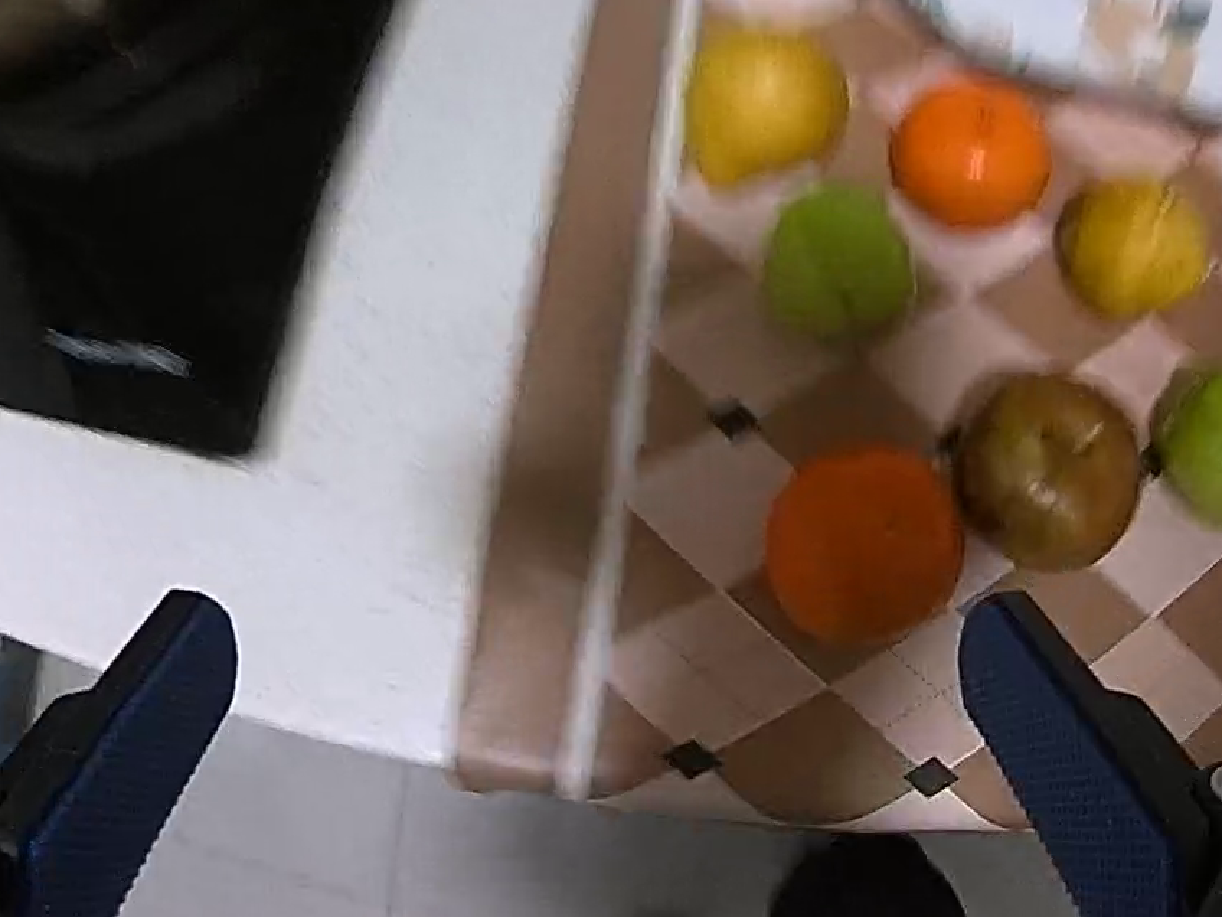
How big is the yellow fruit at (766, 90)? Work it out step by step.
Actual size ≈ 5.3 cm
Edge pixels: (766, 30), (766, 172)
Apparent size = 172 - 30 = 142 px
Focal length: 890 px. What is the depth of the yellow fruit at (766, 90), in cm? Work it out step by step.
Depth = focal length · actual size / apparent size = 890 · 5.3 / 142 = 33.2 cm
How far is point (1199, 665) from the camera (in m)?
0.248
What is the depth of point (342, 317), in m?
0.336
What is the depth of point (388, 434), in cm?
31.5
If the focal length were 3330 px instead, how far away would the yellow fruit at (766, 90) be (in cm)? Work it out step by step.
Depth = focal length · actual size / apparent size = 3330 · 5.3 / 142 = 124.3 cm
